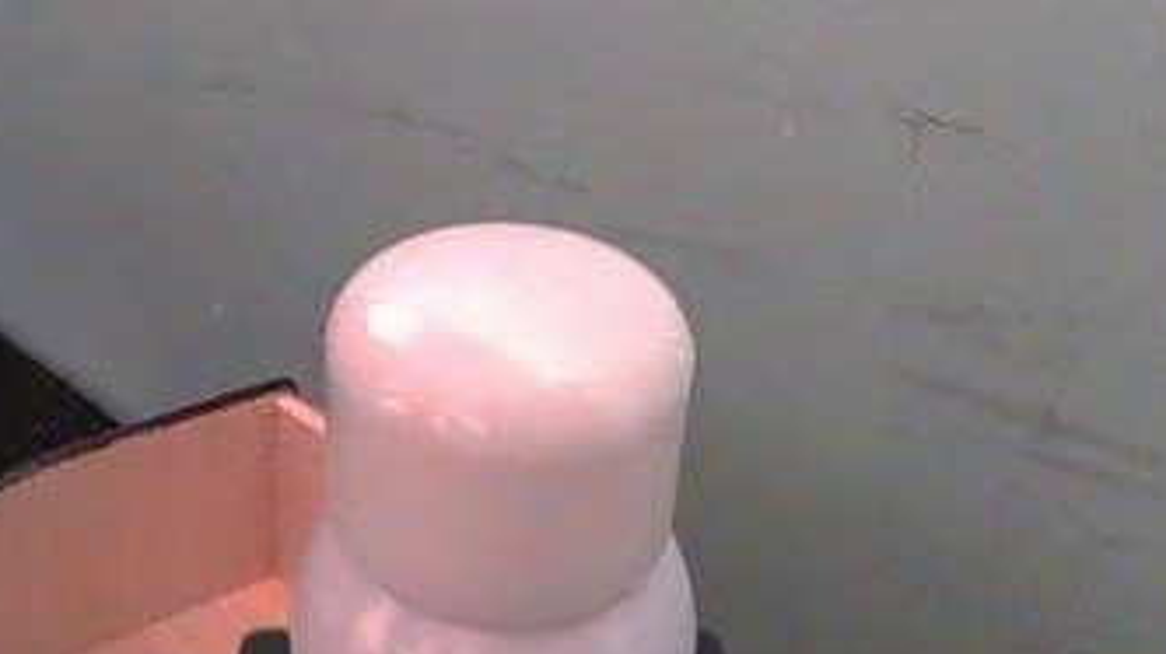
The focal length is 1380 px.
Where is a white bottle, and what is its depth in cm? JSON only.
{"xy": [488, 613], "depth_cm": 12.1}
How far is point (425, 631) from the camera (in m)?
0.12
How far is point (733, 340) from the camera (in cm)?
36.0
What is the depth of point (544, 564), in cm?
11.7
